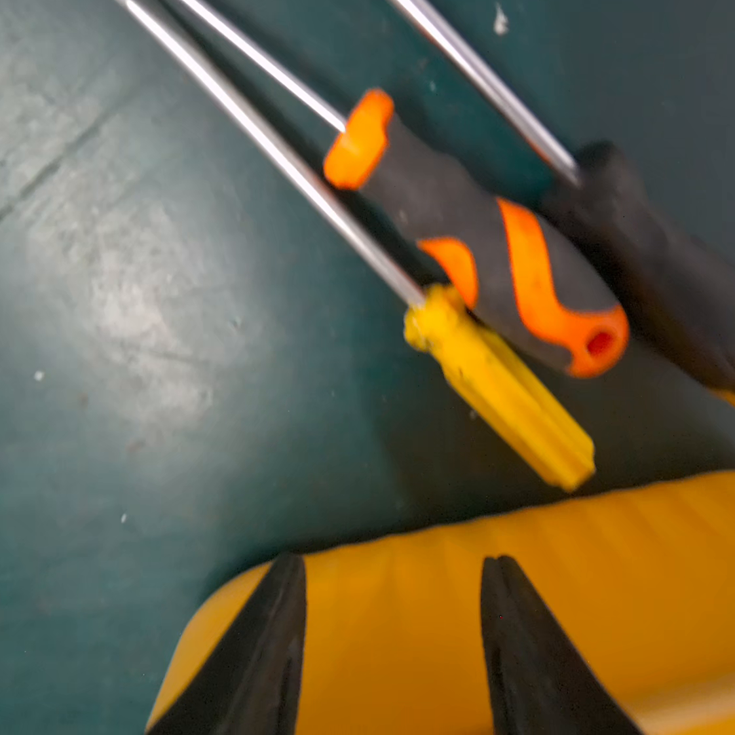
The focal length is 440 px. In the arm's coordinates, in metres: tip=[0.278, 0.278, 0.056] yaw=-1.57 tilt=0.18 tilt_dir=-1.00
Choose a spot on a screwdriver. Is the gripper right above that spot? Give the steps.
Screwdriver: at (700, 307)
Going straight down, the gripper lands at: (365, 445)
Error right in the image ≈ 0.082 m
Error up in the image ≈ 0.049 m
Image right, in the arm's axes = (cos(yaw), sin(yaw)) = (cos(-1.57), sin(-1.57)) = (0.001, -1.000)
Image up, in the arm's axes = (-sin(yaw), cos(yaw)) = (1.000, 0.001)
Move = error right * image right + error up * image up = 0.082 * (0.001, -1.000) + 0.049 * (1.000, 0.001) = (0.049, -0.082) m
Goal = tip + move = (0.278, 0.278) + (0.049, -0.082) = (0.327, 0.196) m
Distance to move = sqrt(0.049^2 + (-0.082)^2) = 0.096 m
Lined up (within 0.02 m)? 0.096 >= 0.02, so no
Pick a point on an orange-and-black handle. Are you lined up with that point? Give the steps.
Orange-and-black handle: at (530, 285)
Going straight down, the gripper lands at: (365, 445)
Error right in the image ≈ 0.033 m
Error up in the image ≈ 0.056 m
Image right, in the arm's axes = (cos(yaw), sin(yaw)) = (cos(-1.57), sin(-1.57)) = (0.001, -1.000)
Image up, in the arm's axes = (-sin(yaw), cos(yaw)) = (1.000, 0.001)
Move = error right * image right + error up * image up = 0.033 * (0.001, -1.000) + 0.056 * (1.000, 0.001) = (0.056, -0.033) m
Goal = tip + move = (0.278, 0.278) + (0.056, -0.033) = (0.334, 0.245) m
Distance to move = sqrt(0.056^2 + (-0.033)^2) = 0.065 m
Lined up (within 0.02 m)? 0.065 >= 0.02, so no
